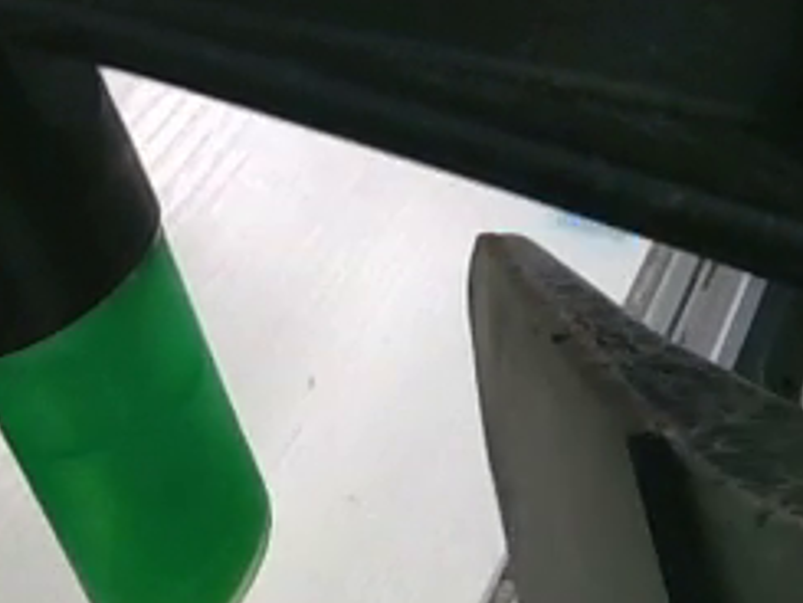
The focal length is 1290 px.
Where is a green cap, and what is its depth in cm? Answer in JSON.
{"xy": [119, 440], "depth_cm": 10.2}
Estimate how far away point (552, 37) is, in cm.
7.1
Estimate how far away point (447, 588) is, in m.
0.339
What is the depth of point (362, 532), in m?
0.328
